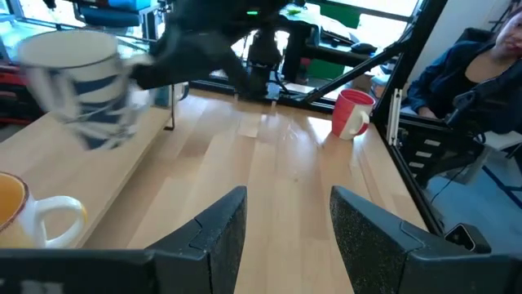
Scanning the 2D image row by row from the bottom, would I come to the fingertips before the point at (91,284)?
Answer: no
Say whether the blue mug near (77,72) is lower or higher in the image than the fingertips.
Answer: higher
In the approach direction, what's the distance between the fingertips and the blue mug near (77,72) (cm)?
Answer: 12.8 cm
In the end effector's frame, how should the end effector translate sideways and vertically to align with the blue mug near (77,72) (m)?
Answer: left: 0.164 m and up: 0.042 m
